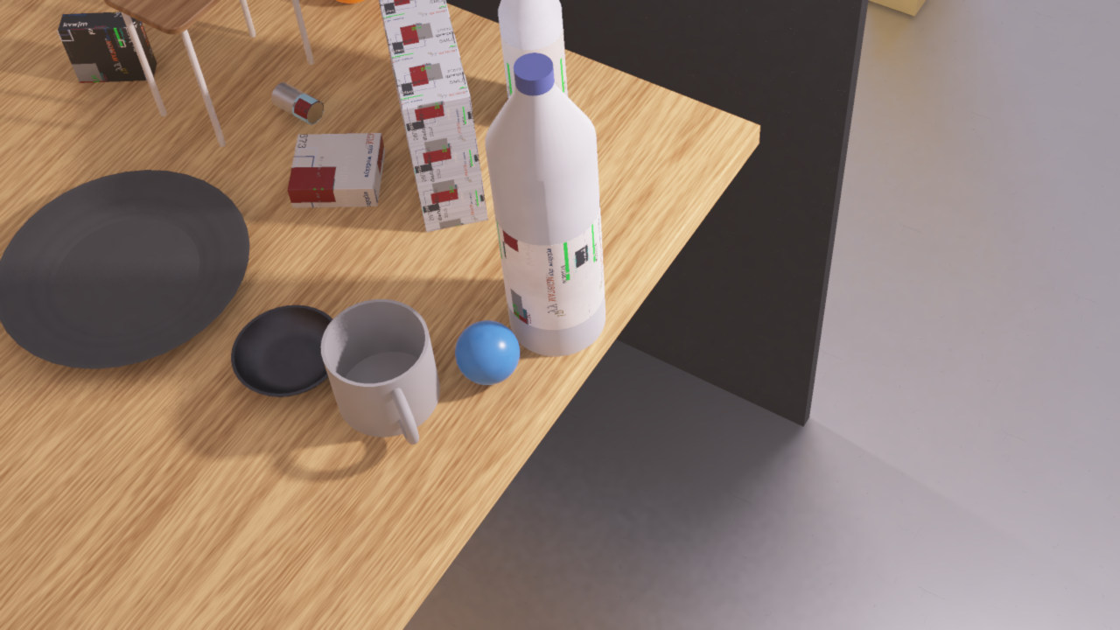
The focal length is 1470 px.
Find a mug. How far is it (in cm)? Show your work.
Position in the image: (378, 357)
Edge pixels: (365, 301), (394, 435)
Span in the image = sqrt((394 - 365)**2 + (435 - 301)**2) = 137 px
Actual span ~ 11.9 cm
Depth = focal length * actual span / span in the image = 1470 * 11.9 / 137 = 127.7 cm
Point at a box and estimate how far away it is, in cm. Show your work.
Position in the image: (435, 111)
Edge pixels: (402, 116), (470, 102)
Span in the image = sqrt((470 - 402)**2 + (116 - 102)**2) = 69 px
Actual span ~ 6.1 cm
Depth = focal length * actual span / span in the image = 1470 * 6.1 / 69 = 130.0 cm
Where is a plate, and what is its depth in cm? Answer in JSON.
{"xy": [122, 269], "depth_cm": 140.7}
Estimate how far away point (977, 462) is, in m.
2.195
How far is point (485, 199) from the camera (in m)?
1.399
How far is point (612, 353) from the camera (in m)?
2.354
